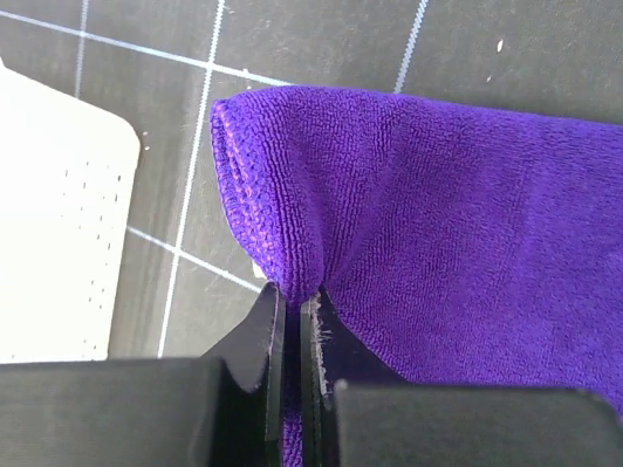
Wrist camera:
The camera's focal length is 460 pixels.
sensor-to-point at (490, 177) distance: 148 millimeters
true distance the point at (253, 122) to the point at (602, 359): 146 millimeters
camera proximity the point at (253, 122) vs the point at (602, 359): the point at (253, 122)
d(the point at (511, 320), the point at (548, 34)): 108 millimeters
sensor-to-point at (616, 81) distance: 166 millimeters
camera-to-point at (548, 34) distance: 174 millimeters
